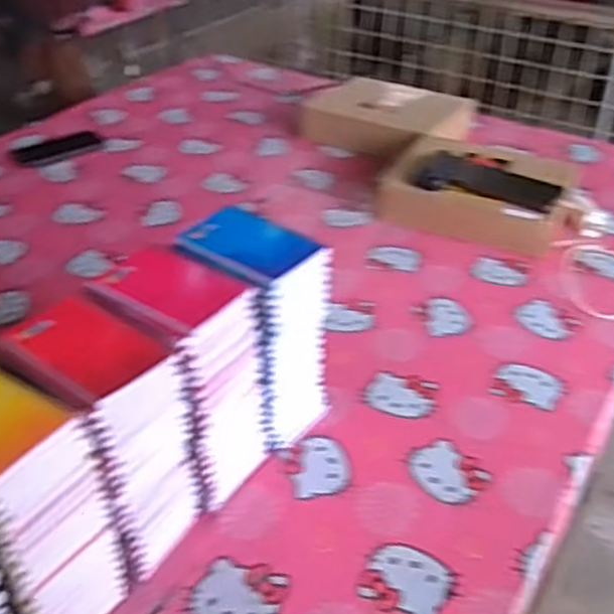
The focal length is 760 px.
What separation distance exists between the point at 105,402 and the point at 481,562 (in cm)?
39.0

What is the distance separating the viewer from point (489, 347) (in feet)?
3.261

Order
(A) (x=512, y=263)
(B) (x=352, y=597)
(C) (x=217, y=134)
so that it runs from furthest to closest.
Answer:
(C) (x=217, y=134)
(A) (x=512, y=263)
(B) (x=352, y=597)

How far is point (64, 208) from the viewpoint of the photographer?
1.308 m

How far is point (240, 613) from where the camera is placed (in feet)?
2.238

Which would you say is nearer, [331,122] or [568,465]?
[568,465]

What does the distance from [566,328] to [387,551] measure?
0.442 metres

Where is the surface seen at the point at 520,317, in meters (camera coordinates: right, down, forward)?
(0.294, 0.014, 1.045)

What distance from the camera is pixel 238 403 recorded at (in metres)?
0.747

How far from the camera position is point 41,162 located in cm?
145.5

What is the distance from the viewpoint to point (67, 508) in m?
0.581

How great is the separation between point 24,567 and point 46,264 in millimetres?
690

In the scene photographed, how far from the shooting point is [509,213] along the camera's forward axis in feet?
3.841

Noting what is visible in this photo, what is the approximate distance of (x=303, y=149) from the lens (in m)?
1.535

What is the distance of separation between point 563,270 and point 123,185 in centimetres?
79.2

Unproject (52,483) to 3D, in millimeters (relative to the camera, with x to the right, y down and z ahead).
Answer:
(-185, 129, 557)

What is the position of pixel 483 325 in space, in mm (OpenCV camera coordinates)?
(240, 25, 1032)

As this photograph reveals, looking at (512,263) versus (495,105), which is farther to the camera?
(495,105)

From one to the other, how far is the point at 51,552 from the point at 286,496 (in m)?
0.271

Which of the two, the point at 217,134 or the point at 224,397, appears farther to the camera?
the point at 217,134

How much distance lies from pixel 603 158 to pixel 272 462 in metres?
1.041

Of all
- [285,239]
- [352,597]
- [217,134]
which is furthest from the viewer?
[217,134]

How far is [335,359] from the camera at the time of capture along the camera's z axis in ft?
3.143
